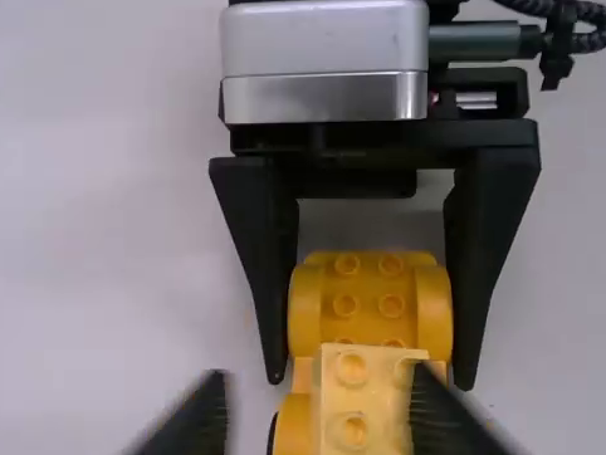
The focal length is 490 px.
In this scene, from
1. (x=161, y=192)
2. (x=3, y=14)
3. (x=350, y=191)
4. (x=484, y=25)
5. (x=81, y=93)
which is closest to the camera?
(x=484, y=25)

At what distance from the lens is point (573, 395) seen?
17.2cm

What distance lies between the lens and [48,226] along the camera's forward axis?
23.9 centimetres

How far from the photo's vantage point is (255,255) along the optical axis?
0.161 meters

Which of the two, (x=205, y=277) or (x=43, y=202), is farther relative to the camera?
(x=43, y=202)

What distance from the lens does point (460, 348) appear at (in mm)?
160

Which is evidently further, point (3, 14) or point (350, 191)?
point (3, 14)

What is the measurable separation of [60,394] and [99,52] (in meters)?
0.218

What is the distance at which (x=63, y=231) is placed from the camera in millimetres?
237

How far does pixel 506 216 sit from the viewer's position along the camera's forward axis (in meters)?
0.146

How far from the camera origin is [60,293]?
0.218 metres

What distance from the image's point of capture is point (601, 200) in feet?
0.703

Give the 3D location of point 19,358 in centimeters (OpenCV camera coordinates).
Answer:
(-11.5, 5.3, 20.3)

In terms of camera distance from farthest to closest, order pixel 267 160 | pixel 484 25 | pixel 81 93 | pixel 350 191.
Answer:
pixel 81 93 > pixel 350 191 > pixel 267 160 > pixel 484 25

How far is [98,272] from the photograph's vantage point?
222mm

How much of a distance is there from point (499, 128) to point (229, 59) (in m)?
0.080

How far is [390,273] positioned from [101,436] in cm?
12.1

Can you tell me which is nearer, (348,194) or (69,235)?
(348,194)

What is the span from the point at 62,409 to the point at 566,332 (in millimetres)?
194

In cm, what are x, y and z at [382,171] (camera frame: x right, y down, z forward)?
(3.1, -2.1, 18.6)

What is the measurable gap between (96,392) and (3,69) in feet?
0.771

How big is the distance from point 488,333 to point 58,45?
31.4cm

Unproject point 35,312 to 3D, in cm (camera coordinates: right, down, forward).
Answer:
(-11.5, 3.6, 21.4)
